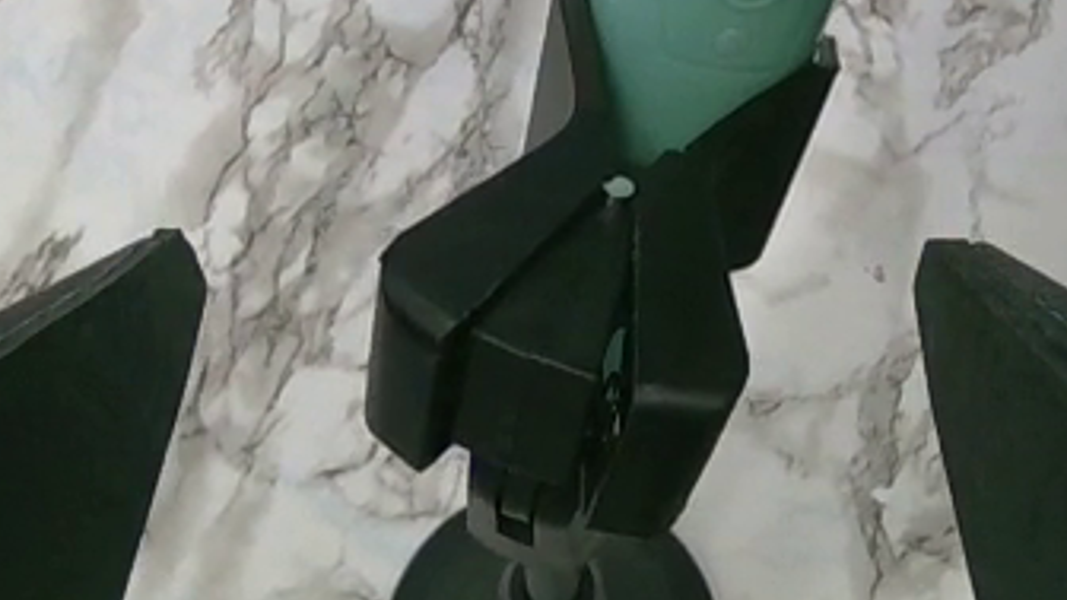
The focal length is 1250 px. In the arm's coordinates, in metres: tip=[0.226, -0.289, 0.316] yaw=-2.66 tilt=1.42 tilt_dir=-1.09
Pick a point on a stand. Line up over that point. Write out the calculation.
Stand: at (557, 309)
Going straight down, the gripper lands at: (565, 276)
Offset right in the picture ≈ -0.001 m
Offset up in the picture ≈ -0.008 m
Picture right, in the arm's axes = (cos(yaw), sin(yaw)) = (cos(-2.66), sin(-2.66)) = (-0.886, -0.463)
Picture up, in the arm's axes = (-sin(yaw), cos(yaw)) = (0.463, -0.886)
Move = offset right · picture right + offset up · picture up = -0.001 · (-0.886, -0.463) + (-0.008) · (0.463, -0.886) = (-0.003, 0.008) m
Goal = tip + move = (0.226, -0.289) + (-0.003, 0.008) = (0.223, -0.281) m
Length of the move = √((-0.003)² + 0.008²) = 0.009 m
Lined up before the move (within 0.02 m)? 0.009 < 0.02, so yes
